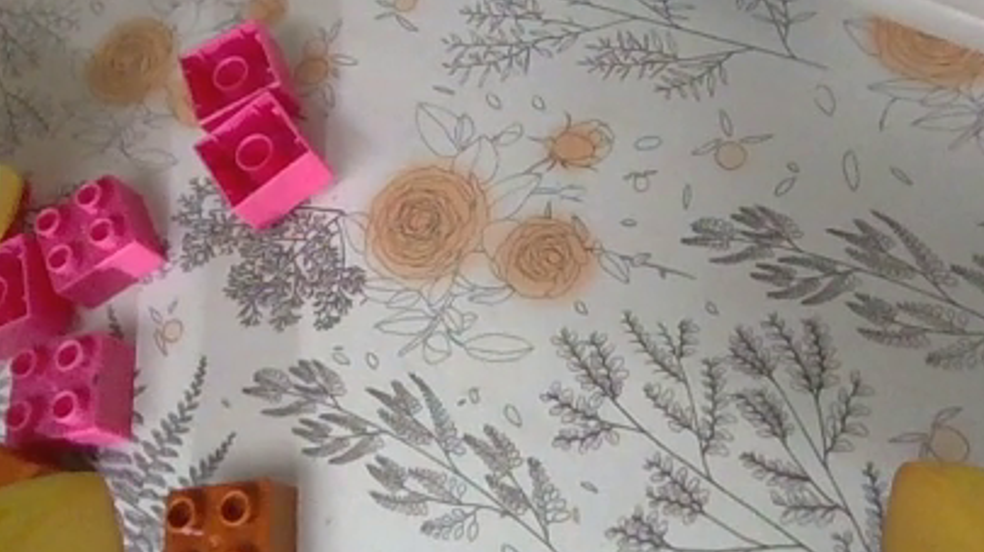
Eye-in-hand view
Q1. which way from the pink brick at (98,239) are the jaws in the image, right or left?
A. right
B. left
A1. A

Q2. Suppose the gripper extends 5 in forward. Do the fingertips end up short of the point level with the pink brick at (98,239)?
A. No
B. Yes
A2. B

